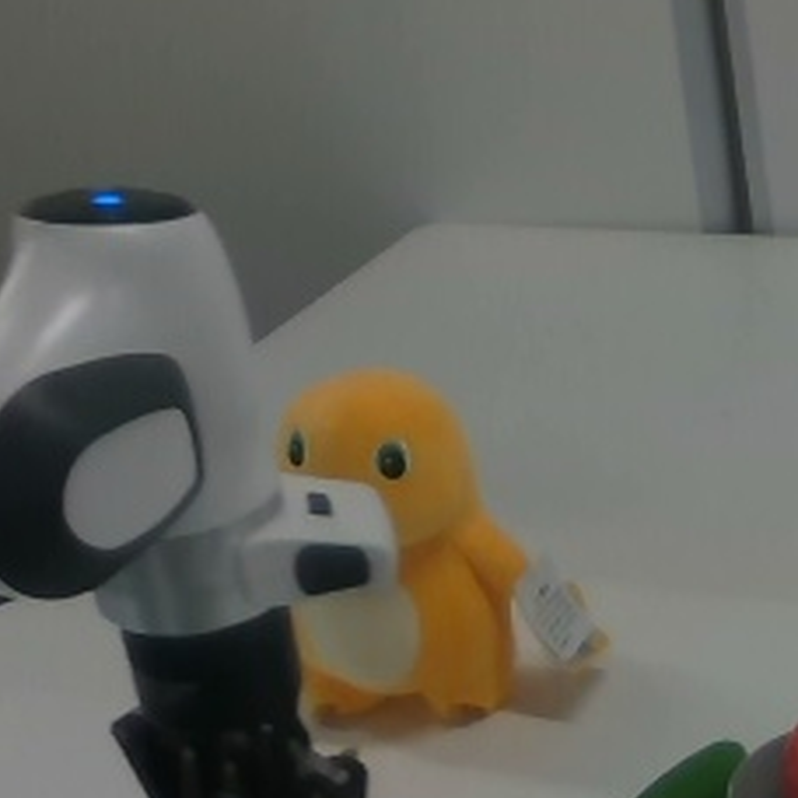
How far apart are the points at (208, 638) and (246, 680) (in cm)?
2.5
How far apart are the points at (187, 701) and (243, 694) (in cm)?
2.4
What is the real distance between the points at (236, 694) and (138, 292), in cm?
19.1
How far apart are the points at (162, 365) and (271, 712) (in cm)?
18.2
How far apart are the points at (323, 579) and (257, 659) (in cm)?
4.9
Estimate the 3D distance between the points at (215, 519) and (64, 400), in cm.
11.3
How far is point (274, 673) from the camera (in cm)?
94.1
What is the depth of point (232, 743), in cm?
96.7
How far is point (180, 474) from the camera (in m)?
0.832
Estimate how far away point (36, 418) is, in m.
0.776
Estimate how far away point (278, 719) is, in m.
0.951
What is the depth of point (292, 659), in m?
0.956
